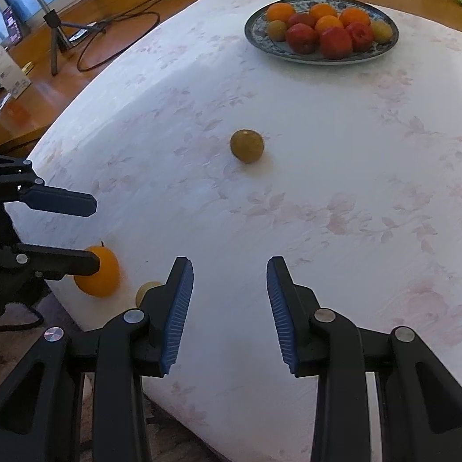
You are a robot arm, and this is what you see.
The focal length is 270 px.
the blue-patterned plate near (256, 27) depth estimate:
11 in
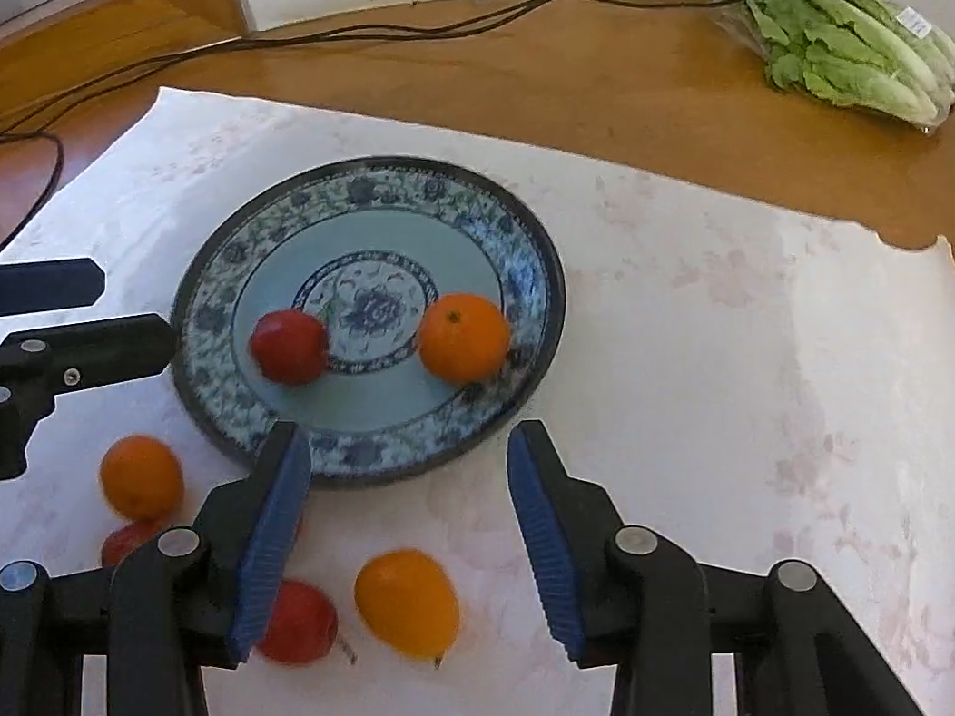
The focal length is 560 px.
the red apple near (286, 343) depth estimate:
8 in
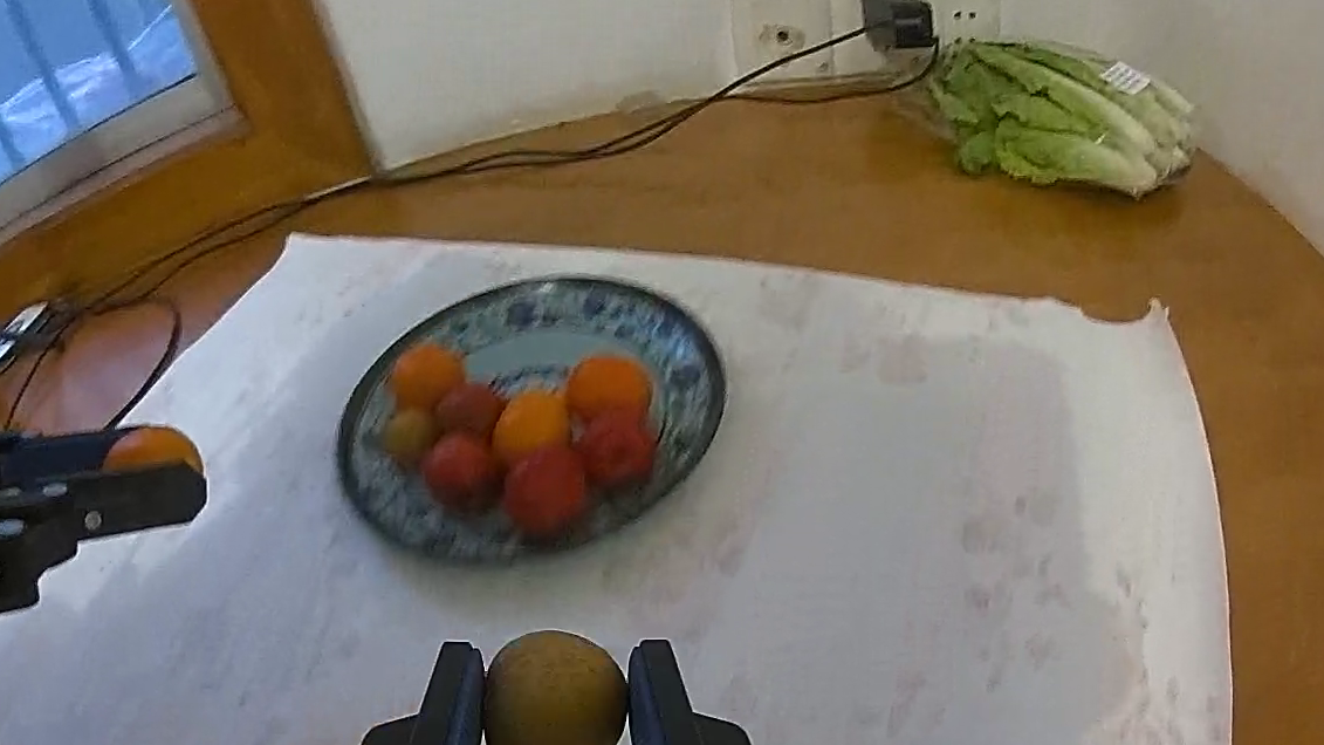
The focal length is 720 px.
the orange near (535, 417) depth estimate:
11 in
